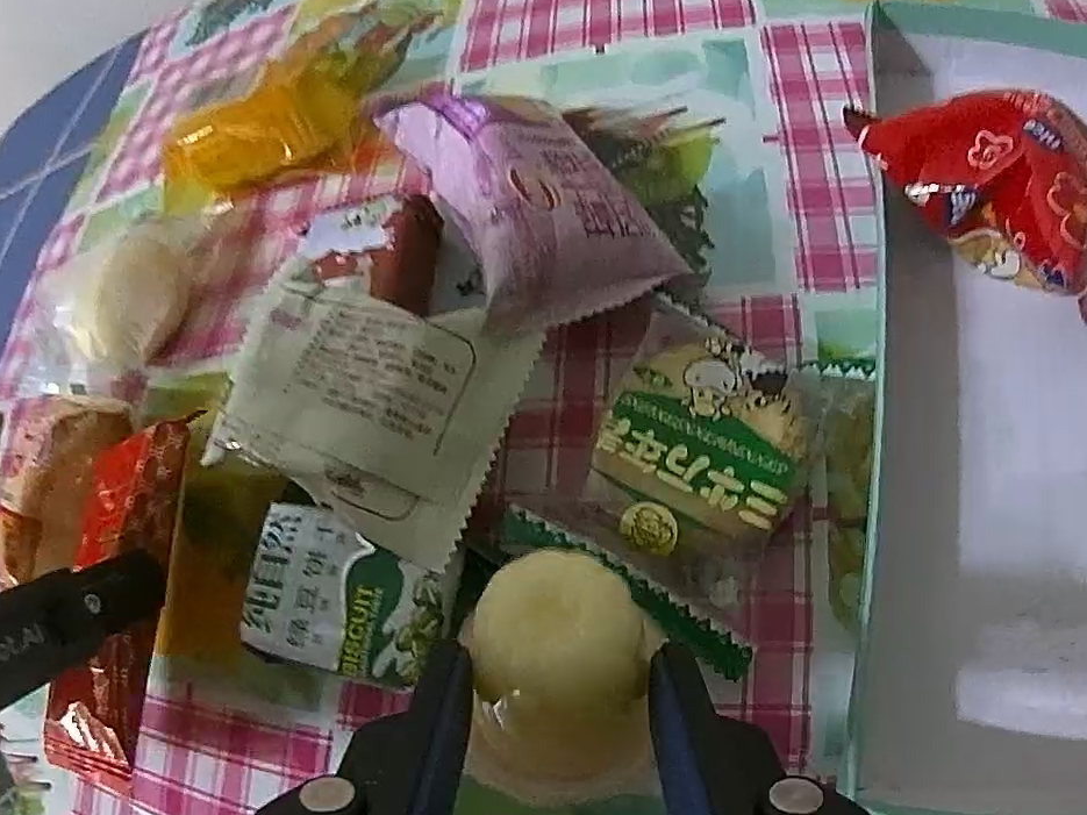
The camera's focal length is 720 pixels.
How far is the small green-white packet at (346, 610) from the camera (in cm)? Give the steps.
True span ≈ 3.3 cm
Opposite edges: (331, 671), (365, 538)
Span in the image = √((365 - 331)² + (671 - 538)²) = 137 px
Distance = focal length · true span / span in the image = 720 · 3.3 / 137 = 17.3 cm
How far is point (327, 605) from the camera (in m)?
0.16
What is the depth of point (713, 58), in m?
0.22
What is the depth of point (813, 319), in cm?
18.0
